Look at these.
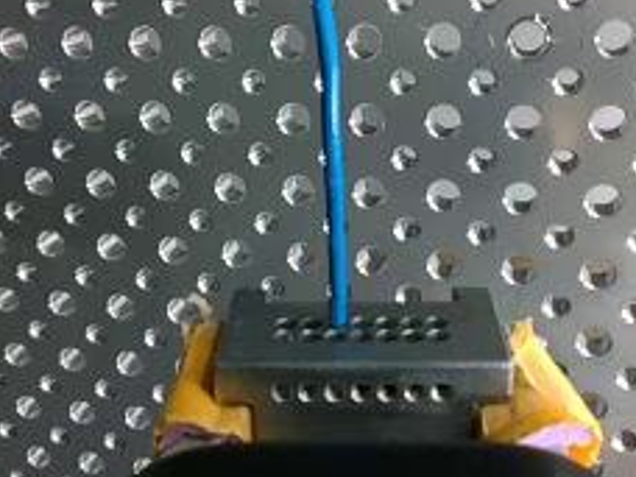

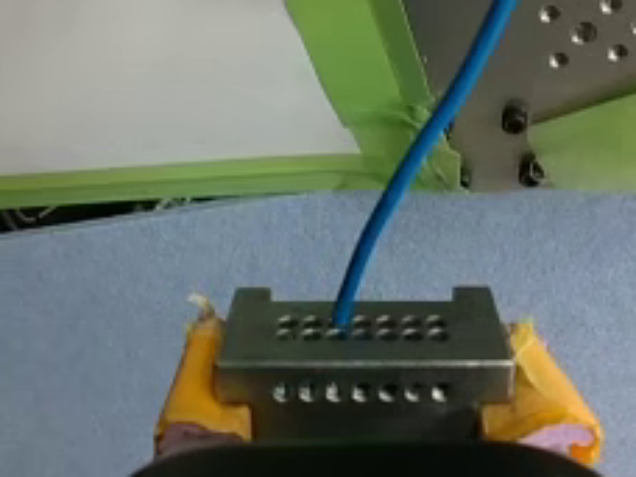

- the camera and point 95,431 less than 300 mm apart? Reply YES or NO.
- NO
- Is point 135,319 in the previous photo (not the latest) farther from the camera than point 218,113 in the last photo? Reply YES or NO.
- NO
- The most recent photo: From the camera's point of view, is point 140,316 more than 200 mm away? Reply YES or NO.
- YES
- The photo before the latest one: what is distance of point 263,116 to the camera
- approx. 226 mm
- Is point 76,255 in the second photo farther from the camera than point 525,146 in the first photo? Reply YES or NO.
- YES
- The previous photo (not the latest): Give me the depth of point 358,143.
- approx. 221 mm
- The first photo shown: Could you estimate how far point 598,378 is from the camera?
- approx. 228 mm
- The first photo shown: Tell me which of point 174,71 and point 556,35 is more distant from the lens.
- point 174,71
